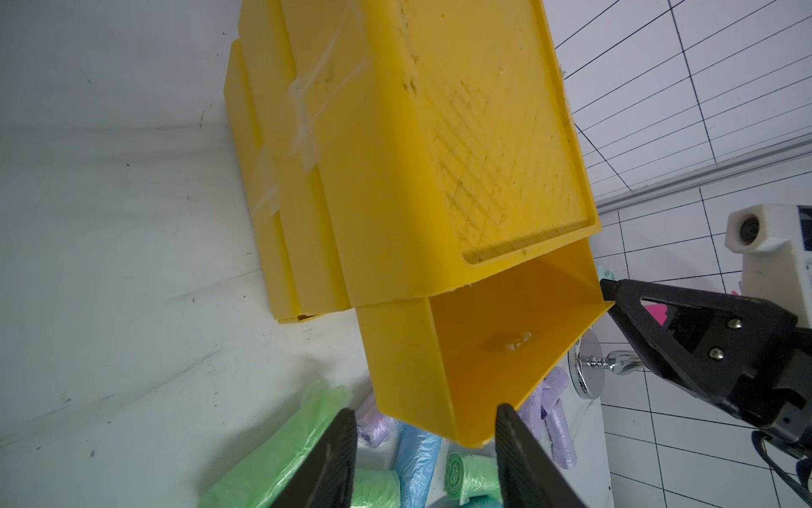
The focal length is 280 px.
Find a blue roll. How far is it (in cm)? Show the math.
Pixel: (418, 450)
Endpoints: (394, 463), (433, 471)
Size in the image = √((433 - 394)² + (471 - 463)²) = 40 px
Actual size ≈ 4.2 cm
Depth = focal length · actual size / size in the image = 280 · 4.2 / 40 = 29.4 cm
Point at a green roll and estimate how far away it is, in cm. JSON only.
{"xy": [472, 471], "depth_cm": 33.9}
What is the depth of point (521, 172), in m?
0.152
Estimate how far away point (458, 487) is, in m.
0.333
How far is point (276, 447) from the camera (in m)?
0.222
